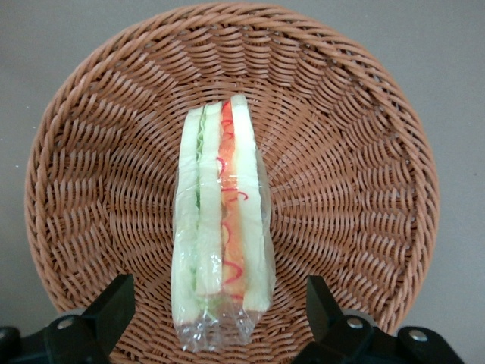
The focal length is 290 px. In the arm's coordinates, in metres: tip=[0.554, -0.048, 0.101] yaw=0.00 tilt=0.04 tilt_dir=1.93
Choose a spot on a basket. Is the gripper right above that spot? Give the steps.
Basket: at (356, 136)
Spot straight below the gripper: (222, 280)
Offset right in the picture ≈ 0.100 m
Offset up in the picture ≈ 0.080 m
Picture right, in the arm's axes = (cos(yaw), sin(yaw)) = (cos(0.00), sin(0.00)) = (1.000, 0.000)
Picture up, in the arm's axes = (-sin(yaw), cos(yaw)) = (0.000, 1.000)
Move = offset right × picture right + offset up × picture up = 0.100 × (1.000, 0.000) + 0.080 × (0.000, 1.000) = (0.100, 0.080) m
Target = tip + move = (0.554, -0.048) + (0.100, 0.080) = (0.654, 0.032) m
Distance to move = √(0.100² + 0.080²) = 0.128 m
Lined up (within 0.02 m)? 0.128 ≥ 0.02, so no
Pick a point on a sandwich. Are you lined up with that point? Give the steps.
Sandwich: at (220, 227)
Spot straight below the gripper: (222, 280)
Offset right in the picture ≈ 0.000 m
Offset up in the picture ≈ 0.032 m
Picture right, in the arm's axes = (cos(yaw), sin(yaw)) = (cos(0.00), sin(0.00)) = (1.000, 0.000)
Picture up, in the arm's axes = (-sin(yaw), cos(yaw)) = (0.000, 1.000)
Move = offset right × picture right + offset up × picture up = 0.000 × (1.000, 0.000) + 0.032 × (0.000, 1.000) = (0.000, 0.032) m
Target = tip + move = (0.554, -0.048) + (0.000, 0.032) = (0.554, -0.016) m
Distance to move = √(0.000² + 0.032²) = 0.032 m
Lined up (within 0.02 m)? 0.032 ≥ 0.02, so no
